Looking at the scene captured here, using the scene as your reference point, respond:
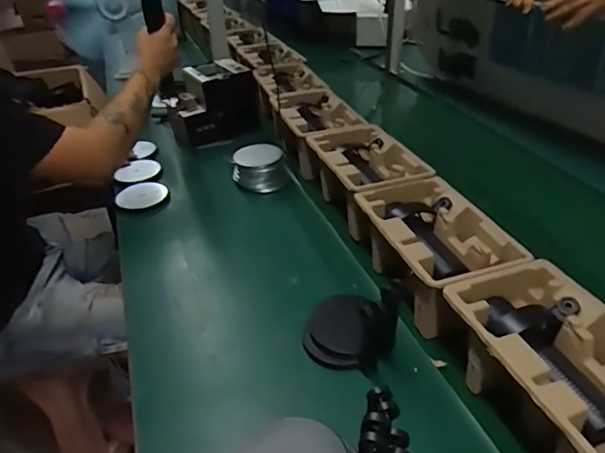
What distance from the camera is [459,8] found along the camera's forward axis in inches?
46.70

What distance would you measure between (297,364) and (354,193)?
0.263 m

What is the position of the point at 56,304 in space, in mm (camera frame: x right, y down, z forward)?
(-453, 144, 859)

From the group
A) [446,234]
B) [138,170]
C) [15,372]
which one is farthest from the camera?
[138,170]

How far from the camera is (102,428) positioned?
3.472ft

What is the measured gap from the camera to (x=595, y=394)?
0.447 meters

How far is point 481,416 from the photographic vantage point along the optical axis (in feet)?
1.712

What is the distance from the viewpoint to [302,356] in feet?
1.963

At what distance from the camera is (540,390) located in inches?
16.27

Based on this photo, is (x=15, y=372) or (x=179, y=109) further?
(x=179, y=109)

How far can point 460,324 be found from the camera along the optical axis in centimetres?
59.4

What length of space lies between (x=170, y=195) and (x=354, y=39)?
1.121 meters

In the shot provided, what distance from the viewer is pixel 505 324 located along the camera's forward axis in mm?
487

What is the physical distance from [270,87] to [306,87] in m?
0.091

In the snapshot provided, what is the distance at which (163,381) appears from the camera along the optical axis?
57.6 centimetres

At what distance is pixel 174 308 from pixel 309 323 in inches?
8.13

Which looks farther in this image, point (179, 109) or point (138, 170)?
point (179, 109)

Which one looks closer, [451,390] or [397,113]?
[451,390]

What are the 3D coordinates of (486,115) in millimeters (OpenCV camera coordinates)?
(509, -309, 1292)

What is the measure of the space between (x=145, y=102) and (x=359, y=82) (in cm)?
105.9

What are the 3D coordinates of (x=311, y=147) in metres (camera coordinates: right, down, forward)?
(0.016, -0.145, 0.851)

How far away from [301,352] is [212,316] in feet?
0.437

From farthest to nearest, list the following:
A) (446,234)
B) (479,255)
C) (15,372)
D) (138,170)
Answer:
(138,170)
(15,372)
(446,234)
(479,255)
